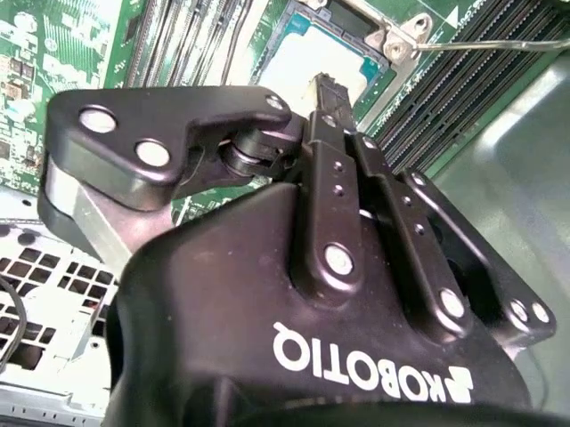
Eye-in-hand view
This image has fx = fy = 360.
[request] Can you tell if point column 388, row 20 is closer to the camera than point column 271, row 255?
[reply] no
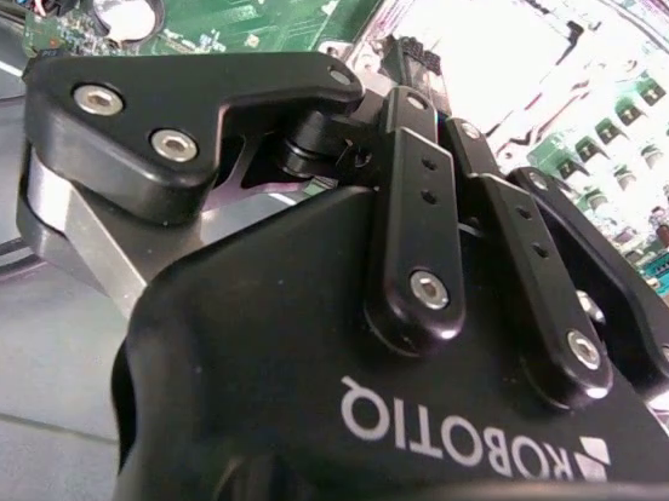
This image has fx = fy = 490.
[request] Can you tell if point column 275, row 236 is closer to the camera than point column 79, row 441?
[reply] yes
